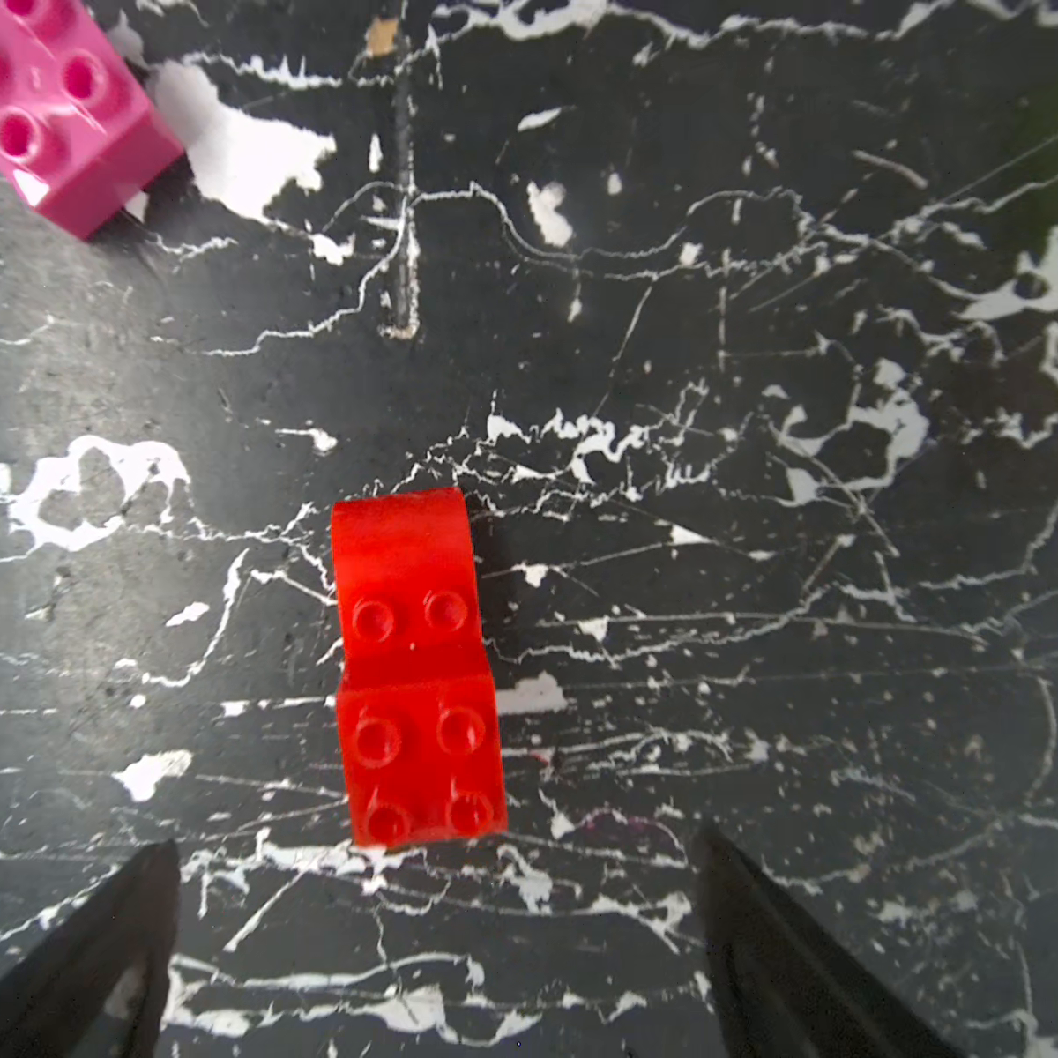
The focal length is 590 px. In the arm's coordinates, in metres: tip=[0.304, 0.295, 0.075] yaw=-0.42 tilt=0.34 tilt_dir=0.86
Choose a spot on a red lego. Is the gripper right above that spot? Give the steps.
Red lego: at (414, 703)
Spot straight below the gripper: (432, 782)
Error right in the image ≈ -0.004 m
Error up in the image ≈ 0.016 m
Image right, in the arm's axes = (cos(yaw), sin(yaw)) = (cos(-0.42), sin(-0.42)) = (0.913, -0.408)
Image up, in the arm's axes = (-sin(yaw), cos(yaw)) = (0.408, 0.913)
Move = error right * image right + error up * image up = -0.004 * (0.913, -0.408) + 0.016 * (0.408, 0.913) = (0.003, 0.016) m
Target = tip + move = (0.304, 0.295) + (0.003, 0.016) = (0.307, 0.311) m
Length of the move = sqrt(0.003^2 + 0.016^2) = 0.016 m
Lined up (within 0.02 m)? 0.016 < 0.02, so yes
